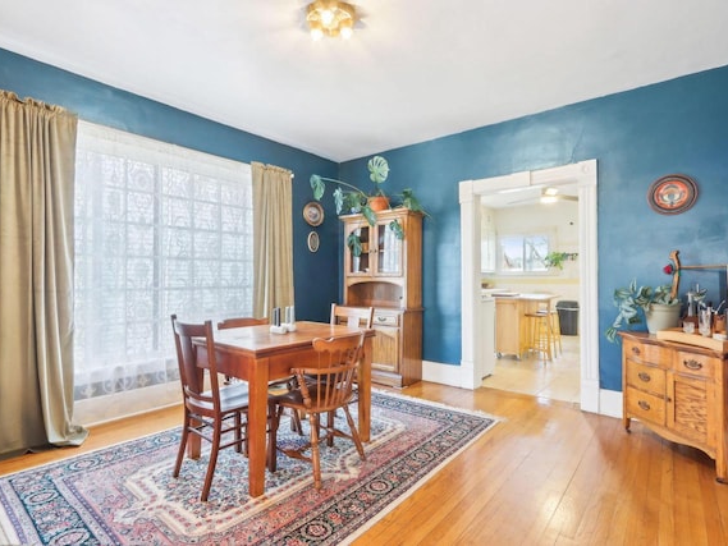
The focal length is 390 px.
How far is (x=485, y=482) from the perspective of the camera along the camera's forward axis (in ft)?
7.20

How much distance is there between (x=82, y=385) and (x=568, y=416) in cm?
392

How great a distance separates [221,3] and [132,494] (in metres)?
2.77

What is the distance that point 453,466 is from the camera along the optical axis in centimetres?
239

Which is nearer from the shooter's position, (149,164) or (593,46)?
(593,46)

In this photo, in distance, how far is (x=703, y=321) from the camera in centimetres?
242

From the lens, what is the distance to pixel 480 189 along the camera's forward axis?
13.2 ft

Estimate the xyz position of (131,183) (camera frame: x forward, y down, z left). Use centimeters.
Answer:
(329, -75, 196)

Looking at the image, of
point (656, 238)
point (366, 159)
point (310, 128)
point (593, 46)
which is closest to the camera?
point (593, 46)

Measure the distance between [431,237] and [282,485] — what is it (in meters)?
3.02

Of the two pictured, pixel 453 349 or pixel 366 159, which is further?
pixel 366 159

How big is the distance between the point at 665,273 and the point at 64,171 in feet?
15.1

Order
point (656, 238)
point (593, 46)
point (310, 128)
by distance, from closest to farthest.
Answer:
point (593, 46) → point (656, 238) → point (310, 128)

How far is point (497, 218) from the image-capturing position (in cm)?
858

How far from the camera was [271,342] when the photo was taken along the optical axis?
2.27 m

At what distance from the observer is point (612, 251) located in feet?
10.7

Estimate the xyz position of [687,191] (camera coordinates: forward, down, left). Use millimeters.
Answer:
(2928, -630, -2493)

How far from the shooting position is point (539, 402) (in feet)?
11.8

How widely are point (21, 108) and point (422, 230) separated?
358cm

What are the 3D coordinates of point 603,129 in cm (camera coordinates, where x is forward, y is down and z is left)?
(331, -124, -208)

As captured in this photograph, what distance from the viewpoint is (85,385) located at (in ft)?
9.95

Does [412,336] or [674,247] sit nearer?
[674,247]

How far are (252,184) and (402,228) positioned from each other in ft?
5.47
